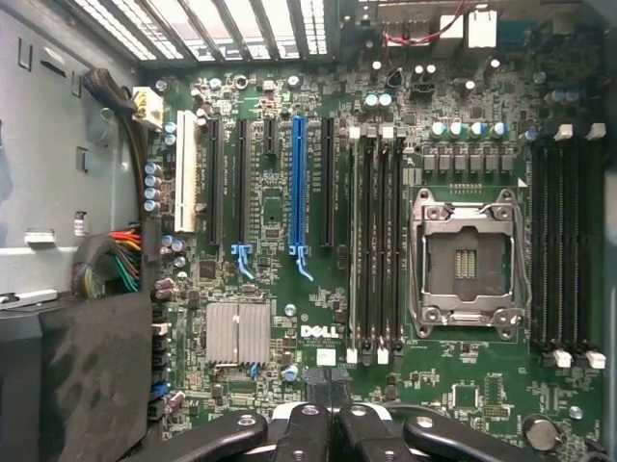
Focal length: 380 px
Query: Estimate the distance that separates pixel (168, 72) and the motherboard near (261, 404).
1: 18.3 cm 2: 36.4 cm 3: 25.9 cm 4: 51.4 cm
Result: 3
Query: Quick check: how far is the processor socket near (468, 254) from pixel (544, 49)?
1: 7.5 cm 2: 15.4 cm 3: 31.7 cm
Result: 2
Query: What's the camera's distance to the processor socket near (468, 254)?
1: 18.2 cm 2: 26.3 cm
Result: 2
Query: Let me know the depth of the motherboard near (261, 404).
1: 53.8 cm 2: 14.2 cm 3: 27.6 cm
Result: 3
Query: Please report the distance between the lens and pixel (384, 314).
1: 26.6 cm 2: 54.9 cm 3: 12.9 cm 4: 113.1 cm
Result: 1
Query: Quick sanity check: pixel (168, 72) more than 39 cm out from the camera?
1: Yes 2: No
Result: 2
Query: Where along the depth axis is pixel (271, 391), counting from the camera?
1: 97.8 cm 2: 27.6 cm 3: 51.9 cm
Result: 2
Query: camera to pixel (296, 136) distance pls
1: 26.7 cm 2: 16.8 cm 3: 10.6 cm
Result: 1
